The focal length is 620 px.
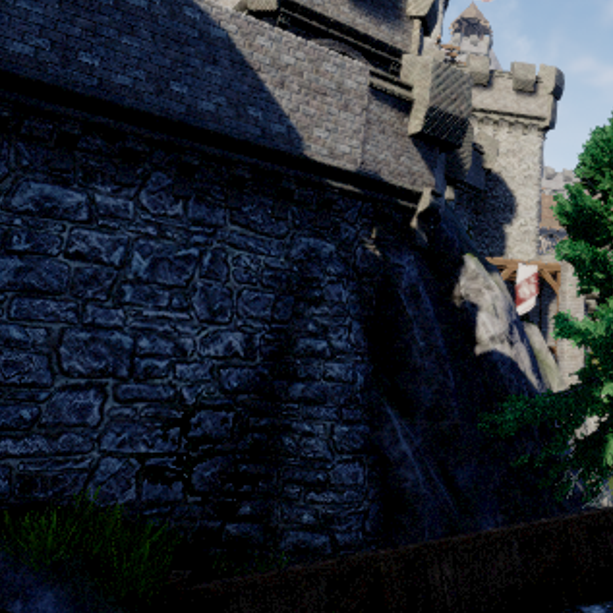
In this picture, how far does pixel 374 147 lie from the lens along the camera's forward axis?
44.4 feet

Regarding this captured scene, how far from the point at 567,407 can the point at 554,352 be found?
21.3m

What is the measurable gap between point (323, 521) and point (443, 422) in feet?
10.5

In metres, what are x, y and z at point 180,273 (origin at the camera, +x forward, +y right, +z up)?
(12.08, -2.23, 0.67)

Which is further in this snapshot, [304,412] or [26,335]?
[304,412]

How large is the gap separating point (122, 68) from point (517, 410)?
919cm

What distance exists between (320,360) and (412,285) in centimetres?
285

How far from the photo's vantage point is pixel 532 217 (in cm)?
3660

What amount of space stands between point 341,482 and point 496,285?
6417 mm

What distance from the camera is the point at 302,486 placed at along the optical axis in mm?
12017

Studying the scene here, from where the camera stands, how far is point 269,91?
40.4ft

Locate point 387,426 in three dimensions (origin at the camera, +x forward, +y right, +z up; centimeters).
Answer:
(1246, 166, -231)

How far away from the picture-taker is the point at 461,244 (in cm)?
1657

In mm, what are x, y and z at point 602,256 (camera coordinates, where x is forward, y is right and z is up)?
(10692, 5471, 905)

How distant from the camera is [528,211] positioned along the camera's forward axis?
3662 centimetres

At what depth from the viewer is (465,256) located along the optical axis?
50.8 ft

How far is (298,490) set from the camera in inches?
472

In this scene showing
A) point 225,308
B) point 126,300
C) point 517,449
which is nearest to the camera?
point 126,300

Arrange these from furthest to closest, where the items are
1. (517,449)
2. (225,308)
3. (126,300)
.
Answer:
1. (517,449)
2. (225,308)
3. (126,300)

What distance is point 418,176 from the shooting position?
46.6ft

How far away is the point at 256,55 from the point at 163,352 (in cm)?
597

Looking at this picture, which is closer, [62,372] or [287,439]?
[62,372]

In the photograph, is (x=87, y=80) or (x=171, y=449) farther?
(x=171, y=449)
